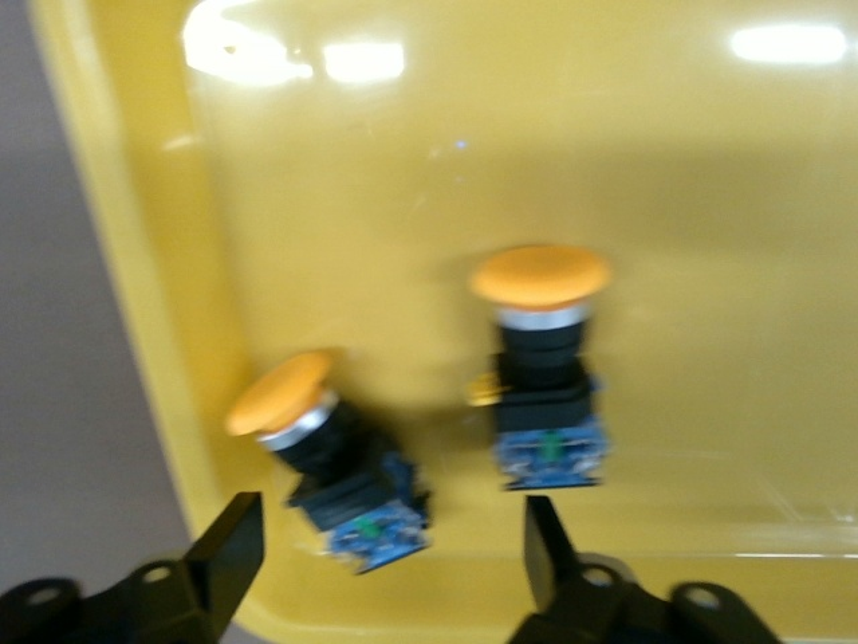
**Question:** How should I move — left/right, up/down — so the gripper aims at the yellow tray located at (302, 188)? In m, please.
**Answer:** Left 0.032 m, up 0.103 m.

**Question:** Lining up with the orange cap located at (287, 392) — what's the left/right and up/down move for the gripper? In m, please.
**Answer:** Left 0.038 m, up 0.035 m.

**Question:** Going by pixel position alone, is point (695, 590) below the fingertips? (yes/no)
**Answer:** Yes.

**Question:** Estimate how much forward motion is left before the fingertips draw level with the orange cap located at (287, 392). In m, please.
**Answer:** 0.017 m.

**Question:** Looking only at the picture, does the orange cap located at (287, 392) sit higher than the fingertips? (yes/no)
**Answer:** Yes.

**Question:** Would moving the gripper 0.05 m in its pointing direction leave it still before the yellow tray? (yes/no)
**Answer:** No.

